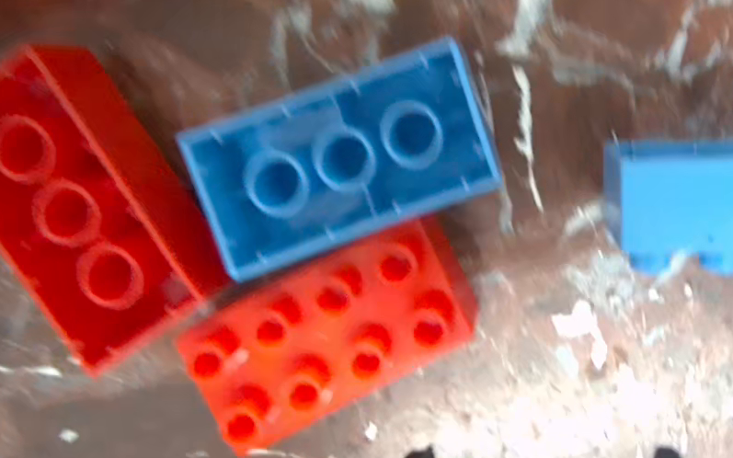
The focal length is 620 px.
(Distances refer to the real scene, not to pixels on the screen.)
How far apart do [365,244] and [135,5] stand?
8.2cm

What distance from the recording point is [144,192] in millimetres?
161

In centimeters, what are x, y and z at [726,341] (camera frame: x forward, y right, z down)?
(15.4, 9.6, 3.0)

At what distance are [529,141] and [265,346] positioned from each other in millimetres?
77

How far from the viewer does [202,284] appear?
16.1 centimetres

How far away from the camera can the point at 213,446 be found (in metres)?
0.195

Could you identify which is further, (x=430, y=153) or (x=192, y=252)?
(x=192, y=252)

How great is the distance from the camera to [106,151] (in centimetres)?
15.7

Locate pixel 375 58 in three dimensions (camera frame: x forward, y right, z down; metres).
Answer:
(0.160, 0.003, -0.041)

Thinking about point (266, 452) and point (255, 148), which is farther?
point (266, 452)

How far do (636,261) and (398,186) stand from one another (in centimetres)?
5.6

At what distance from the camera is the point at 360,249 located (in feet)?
0.499

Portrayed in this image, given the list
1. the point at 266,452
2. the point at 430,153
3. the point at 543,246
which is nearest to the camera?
the point at 430,153

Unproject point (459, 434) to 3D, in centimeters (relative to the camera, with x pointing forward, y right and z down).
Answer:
(17.8, 2.7, 5.2)

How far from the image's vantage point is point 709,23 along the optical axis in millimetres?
137

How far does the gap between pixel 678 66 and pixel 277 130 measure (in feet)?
0.324

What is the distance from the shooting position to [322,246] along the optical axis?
0.149 meters

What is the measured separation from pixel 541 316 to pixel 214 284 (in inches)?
3.17

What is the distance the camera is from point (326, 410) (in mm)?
163

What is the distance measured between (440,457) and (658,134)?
10.1 centimetres

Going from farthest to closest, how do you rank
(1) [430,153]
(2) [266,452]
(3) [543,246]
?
(2) [266,452], (3) [543,246], (1) [430,153]

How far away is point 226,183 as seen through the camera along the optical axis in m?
0.155

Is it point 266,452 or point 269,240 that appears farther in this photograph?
point 266,452
